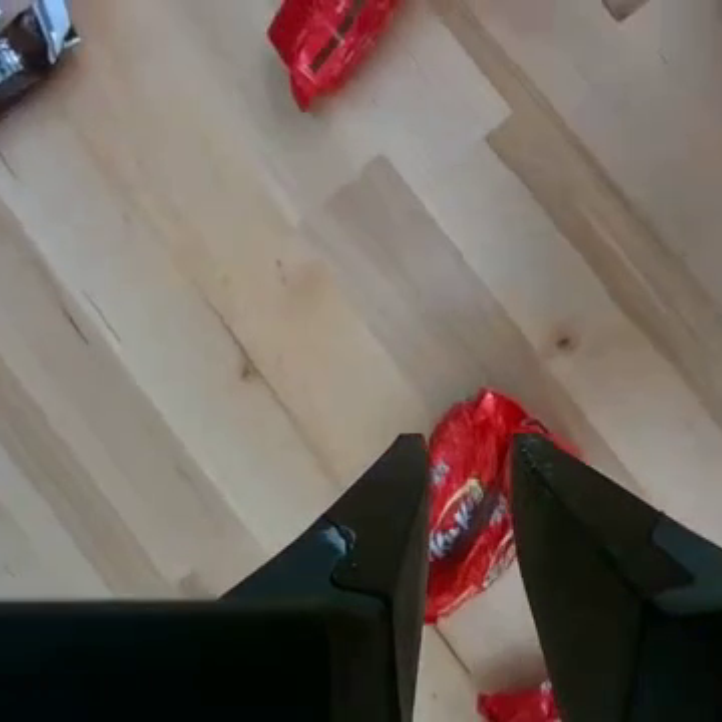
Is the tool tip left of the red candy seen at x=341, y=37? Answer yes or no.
no
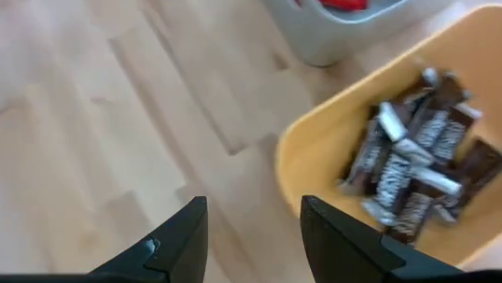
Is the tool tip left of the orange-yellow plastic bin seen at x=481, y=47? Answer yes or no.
yes
